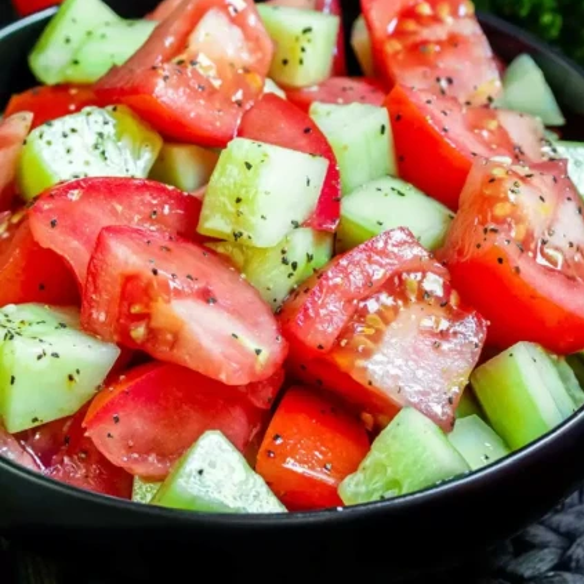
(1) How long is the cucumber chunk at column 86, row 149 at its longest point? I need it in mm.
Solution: About 33 mm.
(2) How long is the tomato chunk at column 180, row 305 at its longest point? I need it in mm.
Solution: About 45 mm.
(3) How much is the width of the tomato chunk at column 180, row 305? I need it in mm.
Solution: About 25 mm.
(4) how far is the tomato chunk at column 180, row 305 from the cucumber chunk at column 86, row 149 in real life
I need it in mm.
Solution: About 58 mm.
